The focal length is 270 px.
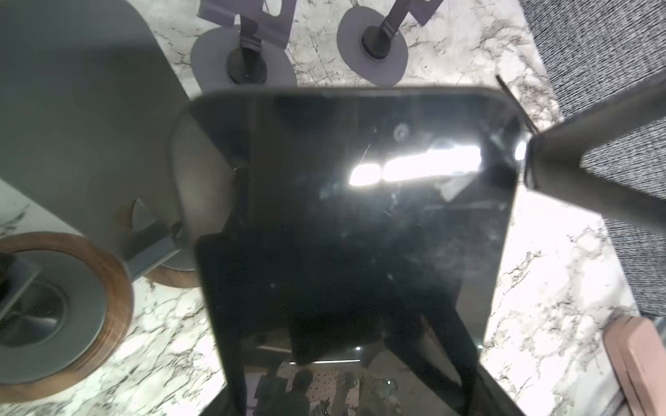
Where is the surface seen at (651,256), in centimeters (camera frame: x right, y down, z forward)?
(51.2, 7.3, 39.0)

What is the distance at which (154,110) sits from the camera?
0.410 feet

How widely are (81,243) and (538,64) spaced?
55.5 cm

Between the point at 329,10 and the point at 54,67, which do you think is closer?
the point at 54,67

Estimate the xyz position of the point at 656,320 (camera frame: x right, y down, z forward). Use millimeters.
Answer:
(531, 172, 392)

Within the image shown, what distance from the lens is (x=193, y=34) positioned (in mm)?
250

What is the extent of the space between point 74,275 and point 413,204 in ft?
0.73

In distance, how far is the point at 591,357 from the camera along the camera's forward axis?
0.32 meters

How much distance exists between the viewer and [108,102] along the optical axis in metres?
0.12

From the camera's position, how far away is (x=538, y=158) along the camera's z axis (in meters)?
0.07

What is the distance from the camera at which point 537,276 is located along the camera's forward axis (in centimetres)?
31.5

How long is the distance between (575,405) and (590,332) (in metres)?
0.09

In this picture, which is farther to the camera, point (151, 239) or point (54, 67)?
point (151, 239)

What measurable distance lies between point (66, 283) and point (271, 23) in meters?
0.21

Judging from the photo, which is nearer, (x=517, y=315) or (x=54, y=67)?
(x=54, y=67)

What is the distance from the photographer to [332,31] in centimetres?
29.1

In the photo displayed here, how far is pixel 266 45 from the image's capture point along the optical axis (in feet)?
0.87

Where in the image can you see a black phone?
[357,205]
